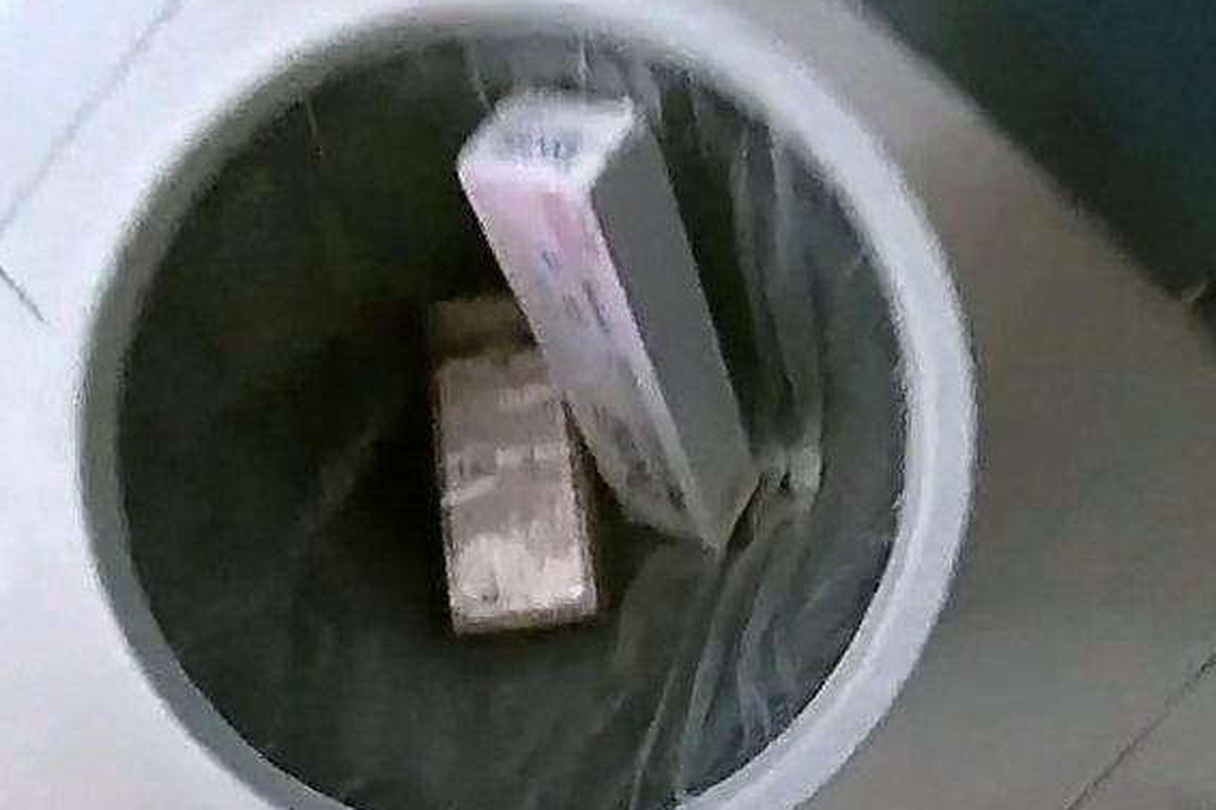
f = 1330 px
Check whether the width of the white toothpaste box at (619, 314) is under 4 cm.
No.

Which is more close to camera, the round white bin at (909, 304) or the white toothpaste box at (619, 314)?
That's the round white bin.

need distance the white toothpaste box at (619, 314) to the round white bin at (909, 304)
Around 111 mm.

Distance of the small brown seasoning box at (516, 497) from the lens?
Roughly 478 mm from the viewpoint.

